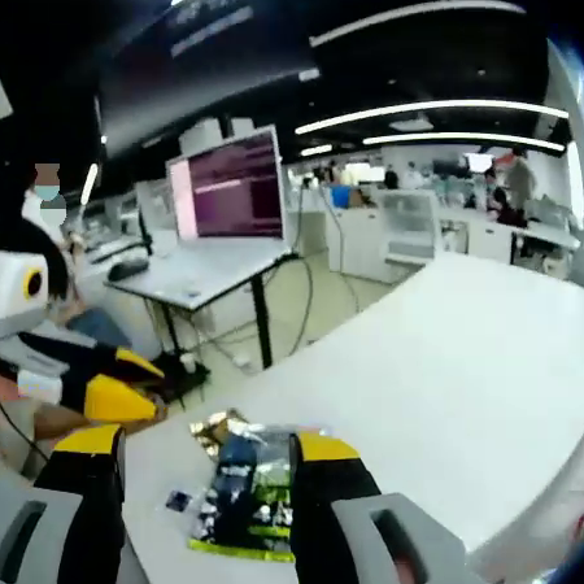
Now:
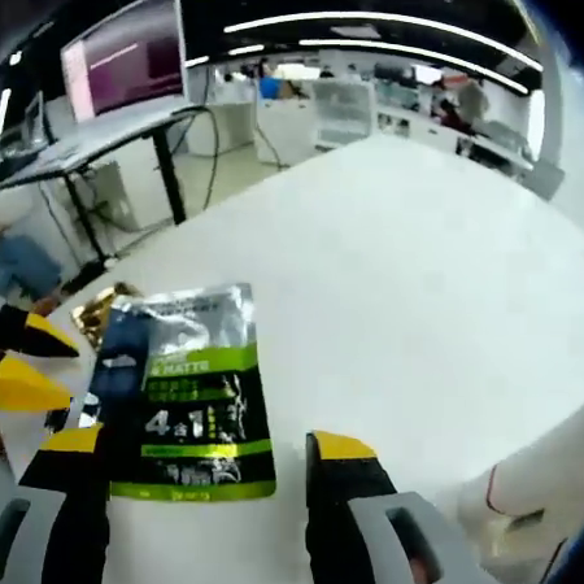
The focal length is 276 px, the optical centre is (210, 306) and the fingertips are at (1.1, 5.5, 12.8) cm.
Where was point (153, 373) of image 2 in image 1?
[261, 481]
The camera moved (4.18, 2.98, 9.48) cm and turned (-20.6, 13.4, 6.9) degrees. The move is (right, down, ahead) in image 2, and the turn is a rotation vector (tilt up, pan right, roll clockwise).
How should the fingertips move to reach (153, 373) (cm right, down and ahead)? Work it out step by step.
Match in image 1: (261, 481)
Lens distortion: too large to triangulate
Depth by eye ≈ 17.8 cm
Right of the camera ≈ -3.8 cm
Down from the camera ≈ 4.5 cm
From the fingertips = (right, down, depth) - fingertips = (-3.8, 4.5, 17.8) - (1.1, 5.5, 12.8) = (-4.9, -1.0, 5.0) cm
Between the fingers? no
